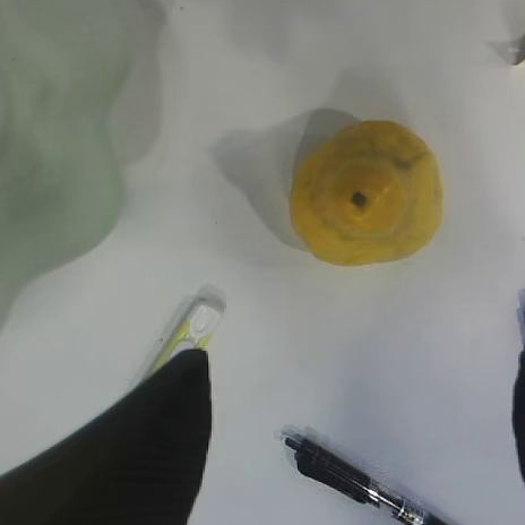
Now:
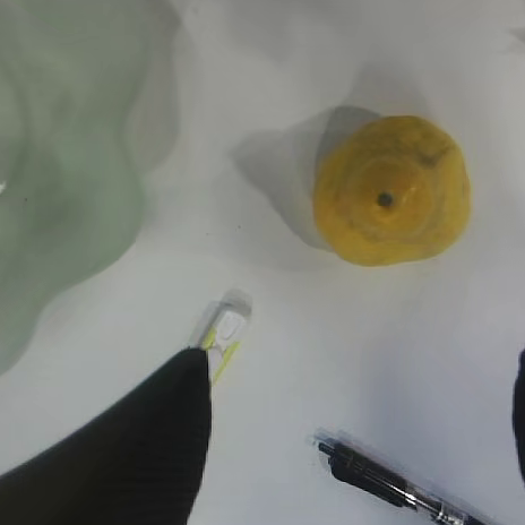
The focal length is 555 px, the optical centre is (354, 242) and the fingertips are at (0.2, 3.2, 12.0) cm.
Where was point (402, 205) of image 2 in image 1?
[376, 206]
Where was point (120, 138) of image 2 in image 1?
[102, 131]
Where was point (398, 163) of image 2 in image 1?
[374, 165]
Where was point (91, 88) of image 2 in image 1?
[76, 81]
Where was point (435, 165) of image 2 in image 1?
[409, 169]
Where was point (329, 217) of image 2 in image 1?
[305, 216]
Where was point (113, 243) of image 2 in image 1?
[90, 234]
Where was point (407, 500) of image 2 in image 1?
[370, 497]
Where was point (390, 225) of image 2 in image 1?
[364, 225]
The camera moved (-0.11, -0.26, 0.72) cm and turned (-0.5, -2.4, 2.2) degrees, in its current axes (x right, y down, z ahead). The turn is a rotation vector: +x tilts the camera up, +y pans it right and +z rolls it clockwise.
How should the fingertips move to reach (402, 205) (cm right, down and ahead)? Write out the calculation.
In image 1: (376, 206)
Lens distortion: small
Without the rotation = (376, 206) rotated by (0.5, 2.4, -2.2) degrees = (398, 200)
Disparity in y = 200 - 205 = -5 px, too small to triangulate
Depth ~ 20.4 cm
Right of the camera = (x - centre x) * depth / focal length = (402 - 354) * 20.4 / 555 = 1.8 cm
Down from the camera = (y - centre y) * depth / focal length = (205 - 242) * 20.4 / 555 = -1.4 cm
From the fingertips = (right, down, depth) - fingertips = (1.8, -1.4, 20.4) - (0.2, 3.2, 12.0) = (1.6, -4.6, 8.4) cm
Between the fingers? no
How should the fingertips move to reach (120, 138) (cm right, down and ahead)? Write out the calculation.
In image 1: (102, 131)
Lens distortion: small
Without the rotation = (102, 131) rotated by (0.5, 2.4, -2.2) degrees = (125, 137)
Disparity in x = 125 - 120 = 5 px, too small to triangulate
Depth ~ 26.1 cm
Right of the camera = (x - centre x) * depth / focal length = (120 - 354) * 26.1 / 555 = -11.0 cm
Down from the camera = (y - centre y) * depth / focal length = (138 - 242) * 26.1 / 555 = -4.9 cm
From the fingertips = (right, down, depth) - fingertips = (-11.0, -4.9, 26.1) - (0.2, 3.2, 12.0) = (-11.2, -8.1, 14.1) cm
Between the fingers? no
